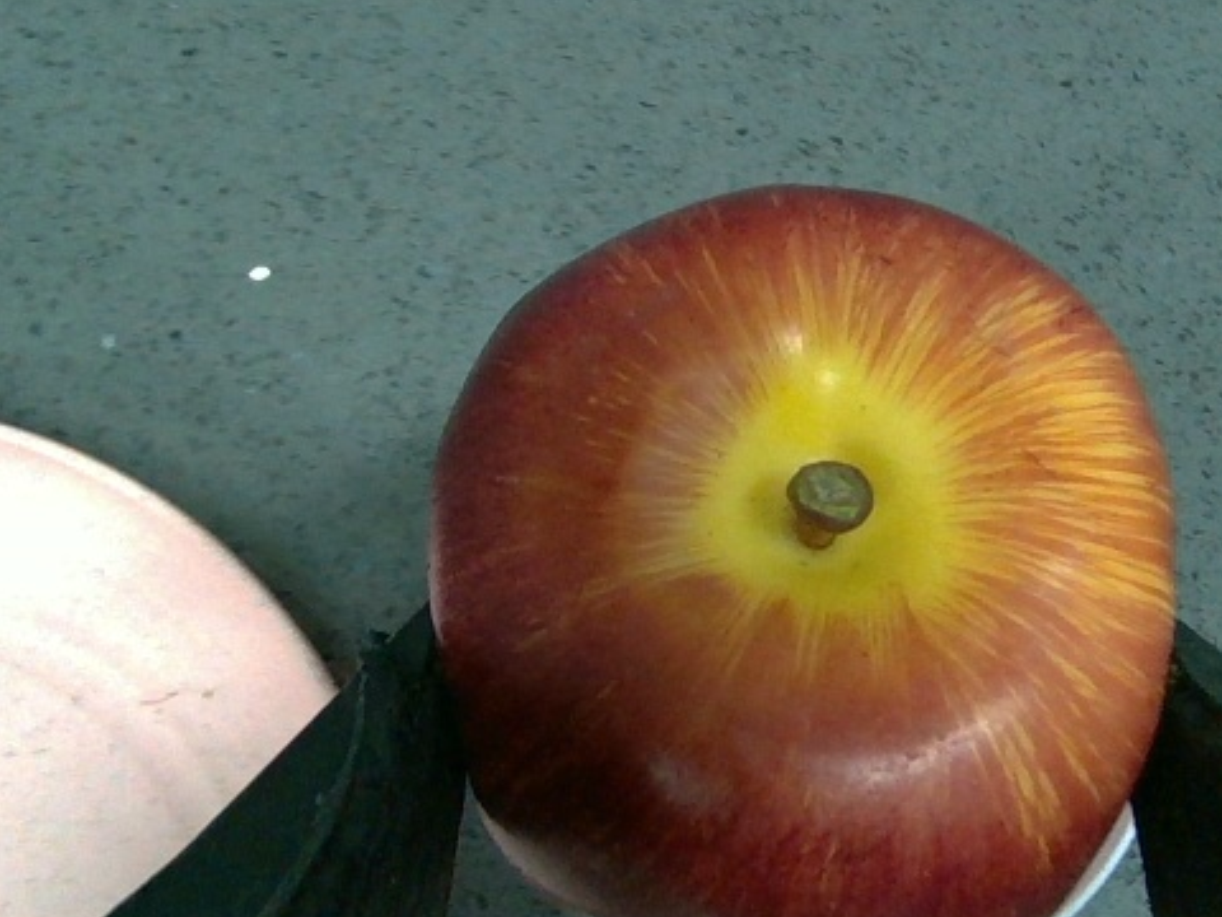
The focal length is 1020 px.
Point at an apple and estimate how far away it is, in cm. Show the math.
Position in the image: (803, 569)
Edges: (434, 594), (1172, 594)
Span in pixels = 1172 - 434 = 738 px
True span ~ 6.2 cm
Depth = focal length * true span / span in pixels = 1020 * 6.2 / 738 = 8.6 cm
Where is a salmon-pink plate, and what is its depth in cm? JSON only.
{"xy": [90, 676], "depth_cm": 18.3}
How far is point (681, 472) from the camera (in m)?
0.08
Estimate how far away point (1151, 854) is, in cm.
8.9
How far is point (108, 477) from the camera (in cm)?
17.5
